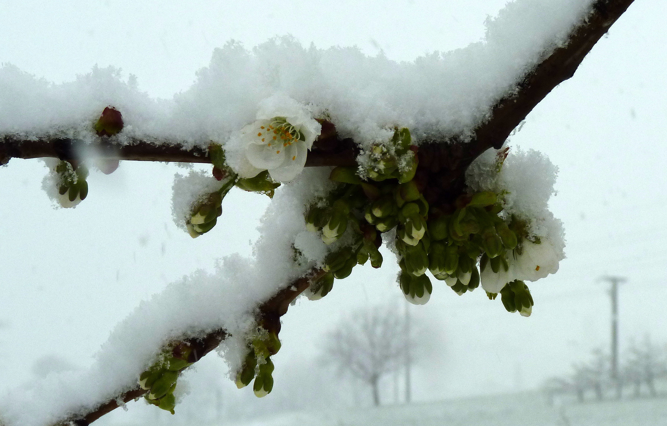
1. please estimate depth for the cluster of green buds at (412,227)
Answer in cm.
~23.1 centimeters
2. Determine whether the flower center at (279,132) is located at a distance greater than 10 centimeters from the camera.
yes
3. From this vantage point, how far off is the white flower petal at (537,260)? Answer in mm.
~250 millimeters
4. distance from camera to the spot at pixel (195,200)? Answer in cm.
~23.8 centimeters
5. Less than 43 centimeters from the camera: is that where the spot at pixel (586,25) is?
yes
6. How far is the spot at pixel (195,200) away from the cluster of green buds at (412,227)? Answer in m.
~0.069 meters
